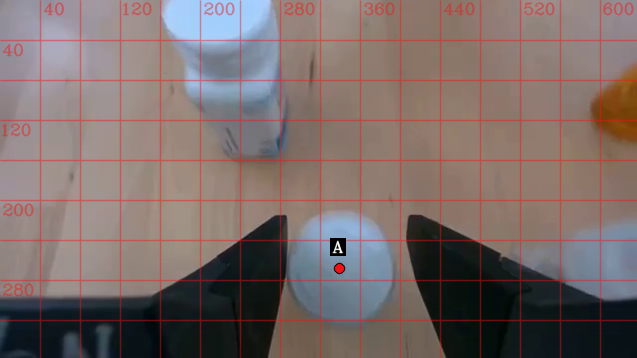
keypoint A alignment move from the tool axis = 0.4 centimeters to the left and 0.2 centimeters down
